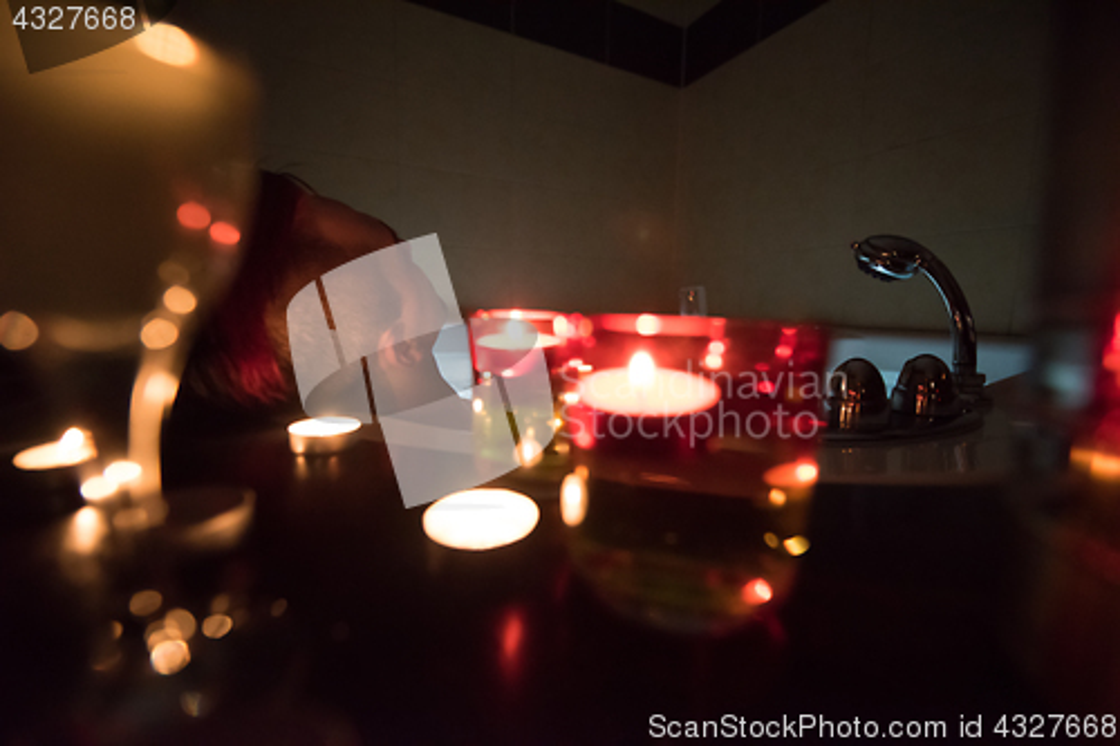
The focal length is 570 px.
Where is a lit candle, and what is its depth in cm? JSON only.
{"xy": [644, 406], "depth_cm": 15.2}
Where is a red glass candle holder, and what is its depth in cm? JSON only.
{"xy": [693, 464], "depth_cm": 16.7}
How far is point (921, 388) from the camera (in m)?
0.23
